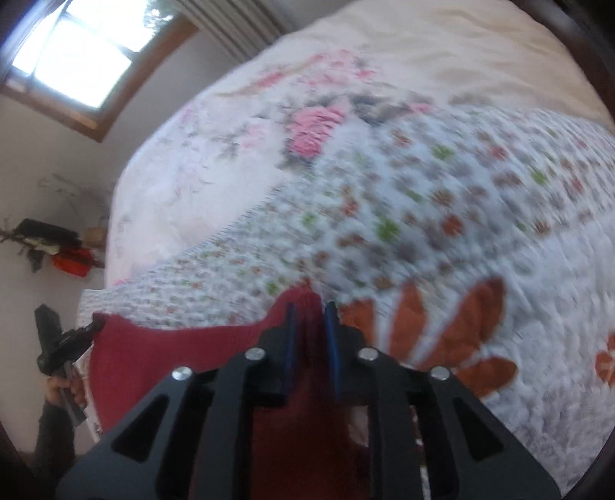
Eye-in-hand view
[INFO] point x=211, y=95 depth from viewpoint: 60.3cm
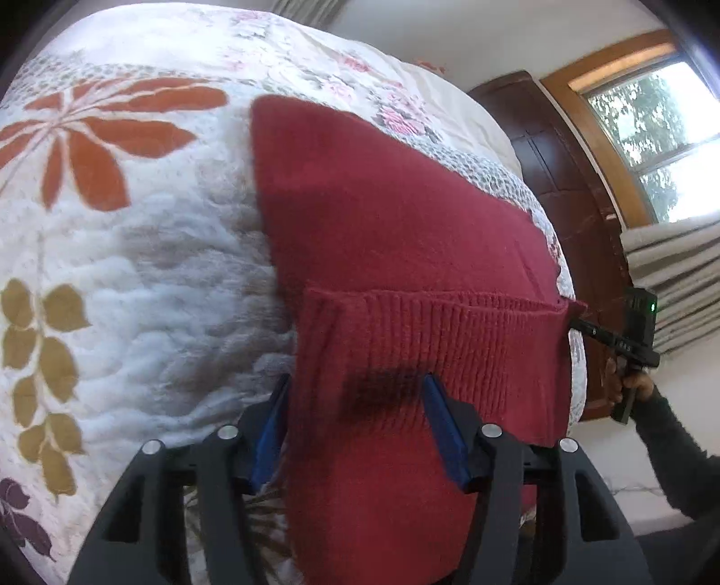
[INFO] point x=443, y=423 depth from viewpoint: 8.6cm
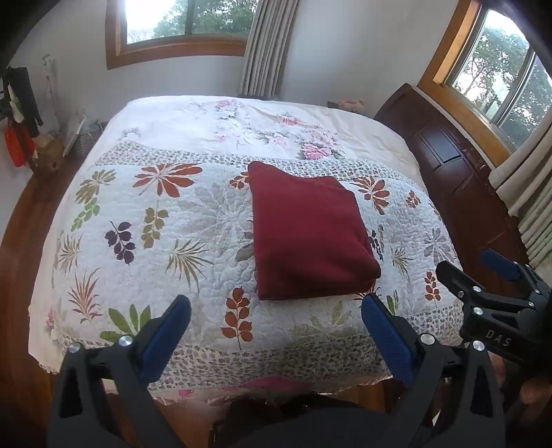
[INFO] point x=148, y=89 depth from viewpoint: 139.3cm
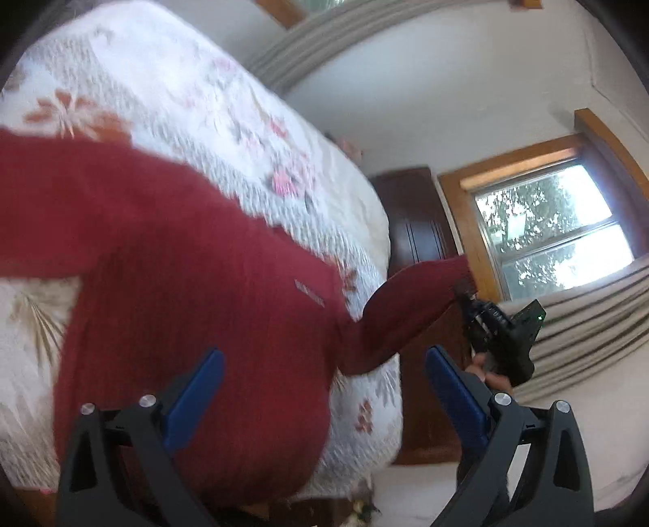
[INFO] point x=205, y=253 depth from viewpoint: 27.9cm
